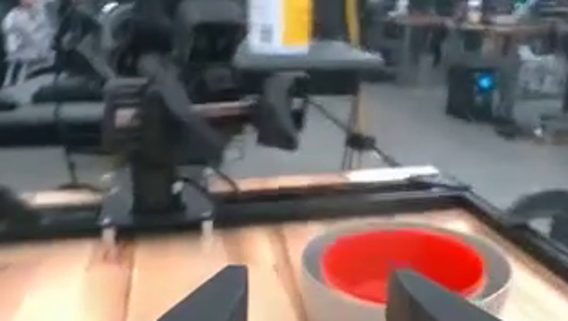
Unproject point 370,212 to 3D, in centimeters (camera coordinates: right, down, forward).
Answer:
(10.3, 6.2, 70.6)

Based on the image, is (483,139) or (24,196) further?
(483,139)

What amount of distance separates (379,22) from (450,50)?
0.664 meters

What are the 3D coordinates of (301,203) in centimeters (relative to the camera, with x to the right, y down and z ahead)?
(2.0, 5.2, 70.9)

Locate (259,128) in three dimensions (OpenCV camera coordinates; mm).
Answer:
(-22, -27, 514)

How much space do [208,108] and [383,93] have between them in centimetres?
550.3

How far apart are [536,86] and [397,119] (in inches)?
44.31

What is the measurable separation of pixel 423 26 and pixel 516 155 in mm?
1581

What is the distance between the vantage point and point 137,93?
0.463 m

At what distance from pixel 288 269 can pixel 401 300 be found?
0.477 meters

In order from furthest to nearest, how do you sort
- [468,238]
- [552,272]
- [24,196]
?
[24,196]
[552,272]
[468,238]

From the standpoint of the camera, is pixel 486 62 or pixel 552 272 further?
pixel 486 62

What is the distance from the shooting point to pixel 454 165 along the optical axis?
12.885ft

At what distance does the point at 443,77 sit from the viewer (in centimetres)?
526.0

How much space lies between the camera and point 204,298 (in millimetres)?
88

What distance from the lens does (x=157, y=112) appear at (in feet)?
1.551

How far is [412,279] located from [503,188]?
357.8 cm

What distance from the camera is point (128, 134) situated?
0.474 m

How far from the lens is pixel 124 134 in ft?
1.550

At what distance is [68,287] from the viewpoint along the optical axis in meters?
0.530

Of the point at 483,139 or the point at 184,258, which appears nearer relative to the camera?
the point at 184,258

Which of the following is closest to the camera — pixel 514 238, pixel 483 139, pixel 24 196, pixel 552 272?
pixel 552 272

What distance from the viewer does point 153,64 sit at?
0.538 m
